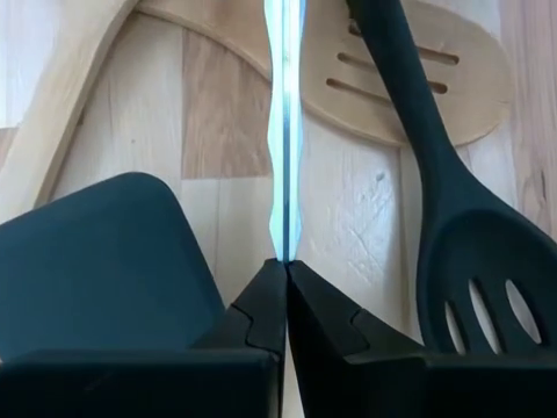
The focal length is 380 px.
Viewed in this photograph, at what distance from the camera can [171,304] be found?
120 millimetres

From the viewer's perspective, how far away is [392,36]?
0.143 meters

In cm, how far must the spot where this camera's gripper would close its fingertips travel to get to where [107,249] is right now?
5.6

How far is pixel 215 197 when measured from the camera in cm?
15.5

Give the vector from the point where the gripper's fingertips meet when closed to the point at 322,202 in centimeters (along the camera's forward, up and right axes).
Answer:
(4.5, 2.1, 1.5)

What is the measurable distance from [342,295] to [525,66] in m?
0.139

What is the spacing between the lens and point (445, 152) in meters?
0.138

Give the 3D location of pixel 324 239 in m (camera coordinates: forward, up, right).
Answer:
(0.153, -0.012, 0.018)

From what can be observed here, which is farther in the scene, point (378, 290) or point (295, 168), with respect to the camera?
point (378, 290)

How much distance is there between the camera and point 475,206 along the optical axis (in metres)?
0.135

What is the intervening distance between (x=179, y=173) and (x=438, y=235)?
102 mm

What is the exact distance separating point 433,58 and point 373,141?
0.130 feet

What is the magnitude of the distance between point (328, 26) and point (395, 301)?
11.3 cm

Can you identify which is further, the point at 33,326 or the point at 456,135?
the point at 456,135

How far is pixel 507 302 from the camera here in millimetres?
146

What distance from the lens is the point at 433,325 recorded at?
13.6 centimetres

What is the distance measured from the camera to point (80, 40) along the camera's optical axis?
0.153 metres

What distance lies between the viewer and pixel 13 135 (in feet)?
0.522

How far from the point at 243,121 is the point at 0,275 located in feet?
0.340

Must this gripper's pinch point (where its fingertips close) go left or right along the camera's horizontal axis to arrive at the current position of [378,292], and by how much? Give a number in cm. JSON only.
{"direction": "right", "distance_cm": 3.7}

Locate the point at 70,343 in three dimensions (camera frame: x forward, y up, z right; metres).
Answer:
(0.118, -0.044, -0.068)

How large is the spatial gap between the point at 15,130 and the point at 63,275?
0.087 metres

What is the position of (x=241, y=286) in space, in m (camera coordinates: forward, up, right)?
(0.151, -0.031, -0.015)

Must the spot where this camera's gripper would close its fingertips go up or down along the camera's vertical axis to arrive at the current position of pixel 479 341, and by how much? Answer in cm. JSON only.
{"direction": "down", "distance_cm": 3.0}

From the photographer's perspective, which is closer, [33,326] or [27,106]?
[33,326]
